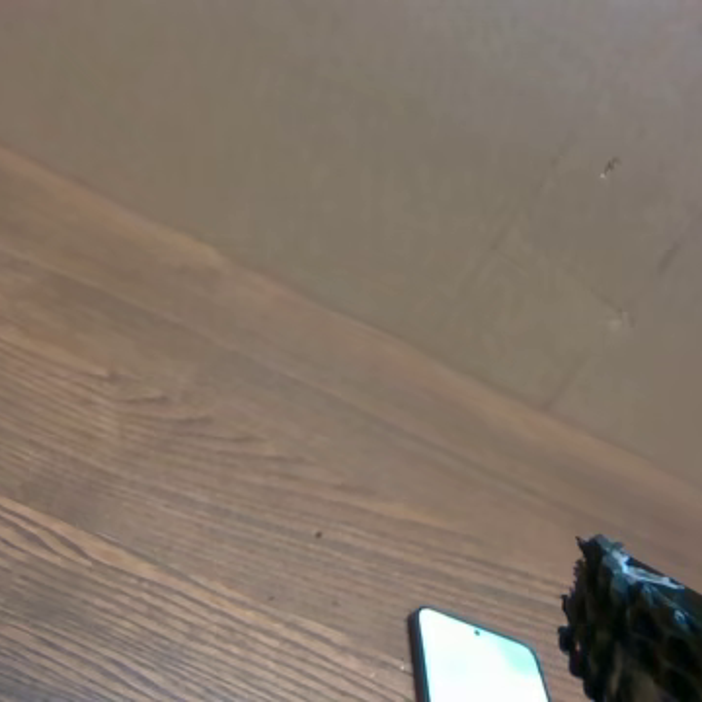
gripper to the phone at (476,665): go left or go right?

right

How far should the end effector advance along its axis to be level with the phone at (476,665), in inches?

about 6 in

